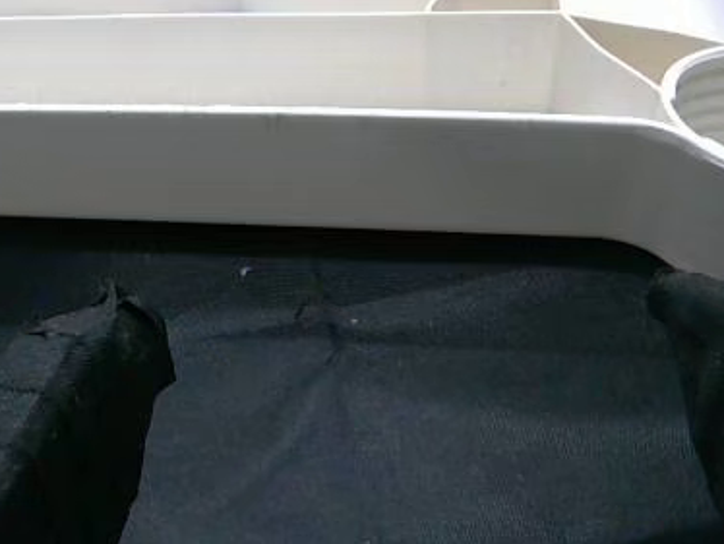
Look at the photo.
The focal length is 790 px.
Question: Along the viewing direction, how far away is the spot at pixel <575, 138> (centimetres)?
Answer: 18 centimetres

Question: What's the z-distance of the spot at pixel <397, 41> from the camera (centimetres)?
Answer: 23 centimetres

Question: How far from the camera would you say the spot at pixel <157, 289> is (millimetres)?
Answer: 197 millimetres

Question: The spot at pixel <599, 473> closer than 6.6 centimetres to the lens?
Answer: no

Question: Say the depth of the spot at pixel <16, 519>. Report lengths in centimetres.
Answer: 7 centimetres

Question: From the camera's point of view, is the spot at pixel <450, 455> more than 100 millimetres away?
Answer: yes

